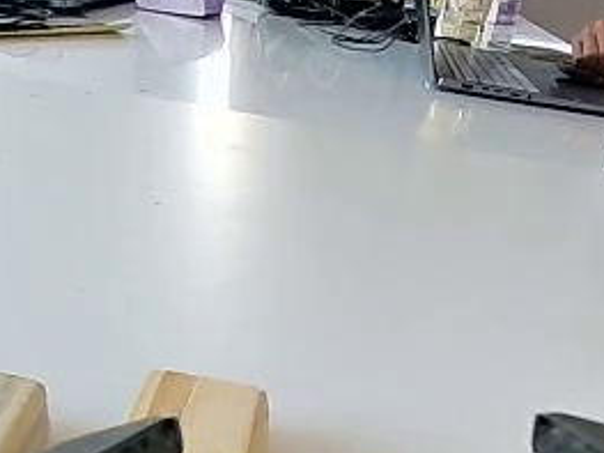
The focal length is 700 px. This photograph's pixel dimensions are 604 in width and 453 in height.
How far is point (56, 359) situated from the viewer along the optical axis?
9.22 inches

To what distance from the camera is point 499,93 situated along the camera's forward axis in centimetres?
82.7

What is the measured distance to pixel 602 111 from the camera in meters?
0.841

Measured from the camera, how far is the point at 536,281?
1.107 feet

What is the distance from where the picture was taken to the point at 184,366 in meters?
0.238

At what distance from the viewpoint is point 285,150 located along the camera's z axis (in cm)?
48.2

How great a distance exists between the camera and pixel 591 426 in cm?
8.5

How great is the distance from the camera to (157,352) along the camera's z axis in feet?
0.802
